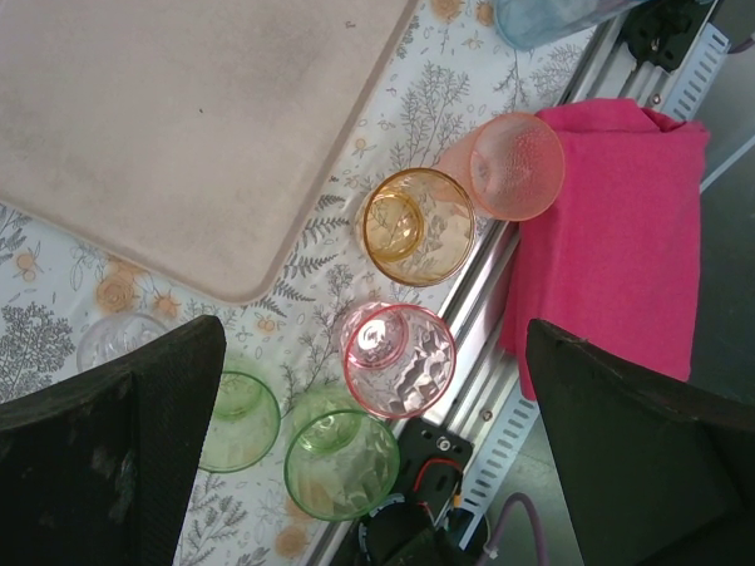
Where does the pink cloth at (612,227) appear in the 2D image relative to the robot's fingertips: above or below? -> above
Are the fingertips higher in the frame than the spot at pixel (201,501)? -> yes
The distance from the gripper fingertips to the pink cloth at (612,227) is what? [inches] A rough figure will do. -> 14
